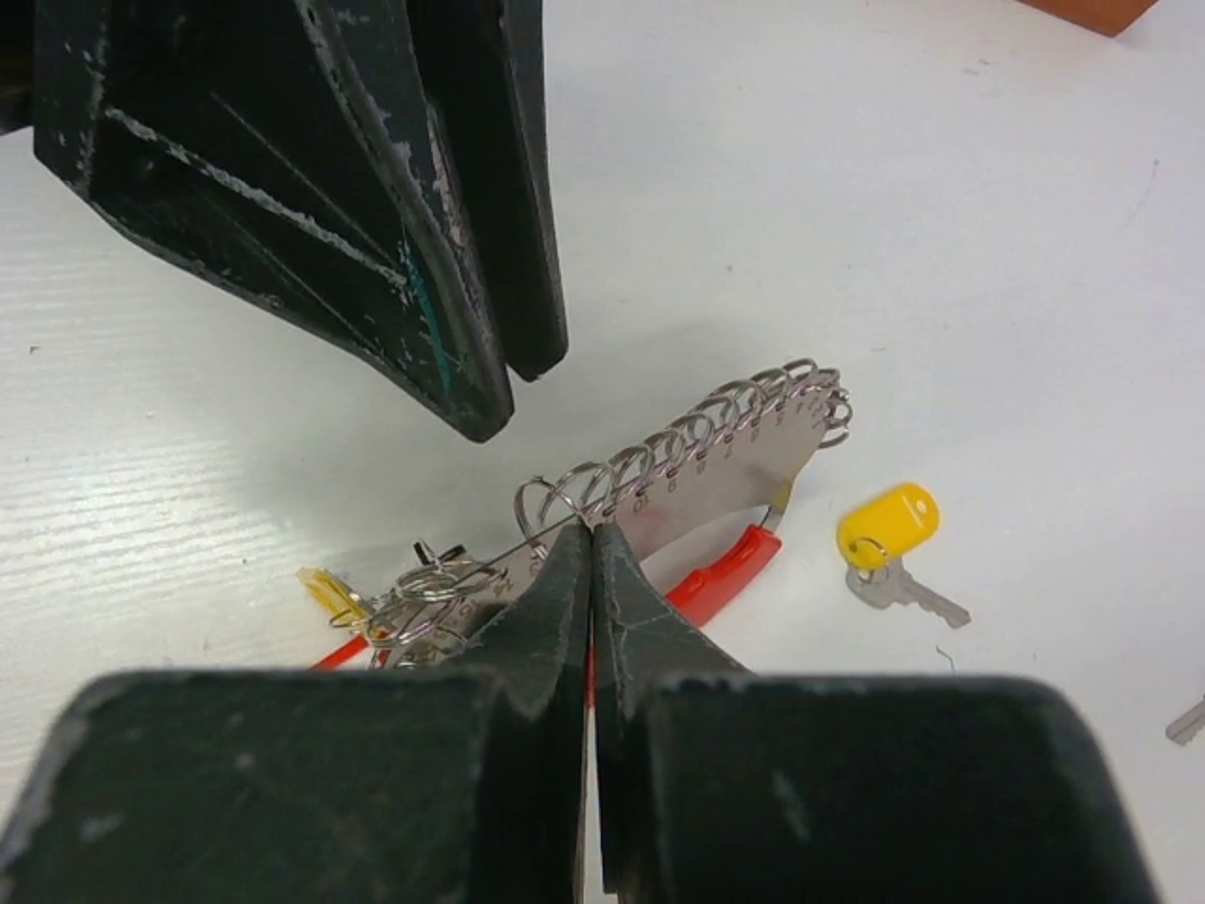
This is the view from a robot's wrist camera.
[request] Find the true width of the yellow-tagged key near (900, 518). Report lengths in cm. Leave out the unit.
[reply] 2.2
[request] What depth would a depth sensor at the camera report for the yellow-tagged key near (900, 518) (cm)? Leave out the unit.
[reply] 27.5
